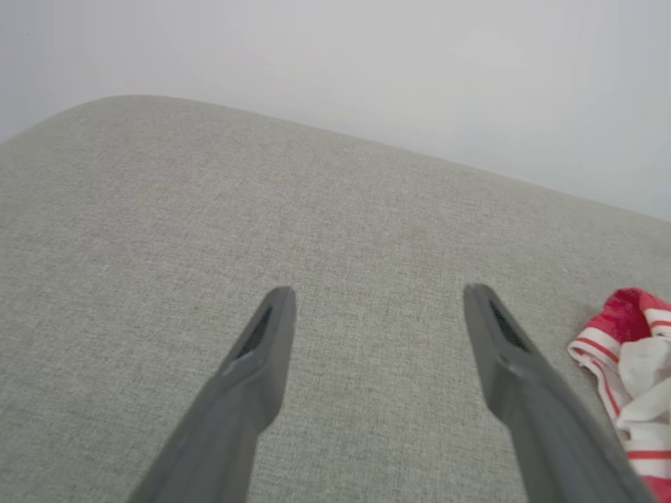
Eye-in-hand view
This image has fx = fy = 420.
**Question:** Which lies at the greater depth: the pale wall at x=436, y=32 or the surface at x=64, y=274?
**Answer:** the pale wall at x=436, y=32

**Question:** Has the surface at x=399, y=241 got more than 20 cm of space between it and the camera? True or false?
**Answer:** true

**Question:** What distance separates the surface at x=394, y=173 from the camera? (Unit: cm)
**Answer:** 34.8 cm

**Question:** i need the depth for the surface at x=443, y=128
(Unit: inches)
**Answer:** 21.5 in

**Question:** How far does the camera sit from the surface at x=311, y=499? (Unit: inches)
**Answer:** 6.6 in

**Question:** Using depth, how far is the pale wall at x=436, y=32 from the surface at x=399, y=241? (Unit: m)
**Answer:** 0.328 m

